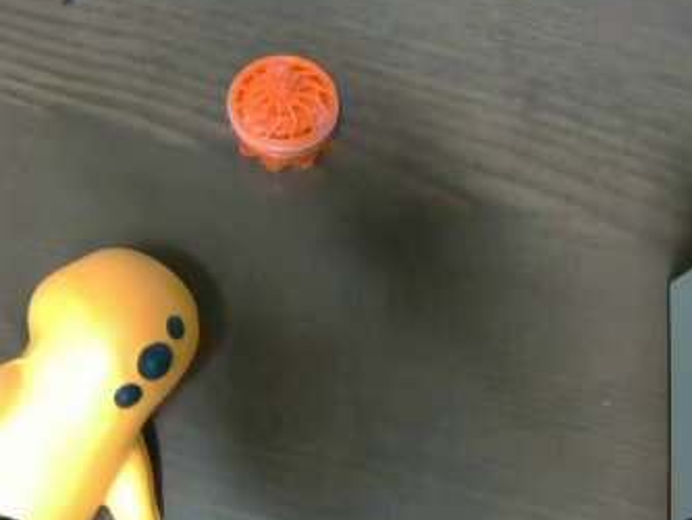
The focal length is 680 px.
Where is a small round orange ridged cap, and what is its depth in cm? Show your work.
Location: (283, 105)
Endpoints: (282, 55), (282, 167)
Size in pixels = 167 - 55 = 112 px
Actual size ≈ 5.3 cm
Depth = focal length × actual size / size in pixels = 680 × 5.3 / 112 = 32.2 cm
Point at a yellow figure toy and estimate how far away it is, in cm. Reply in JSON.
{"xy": [34, 456], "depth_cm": 22.3}
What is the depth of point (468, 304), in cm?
31.5
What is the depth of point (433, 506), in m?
0.286
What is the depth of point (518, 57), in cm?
36.0
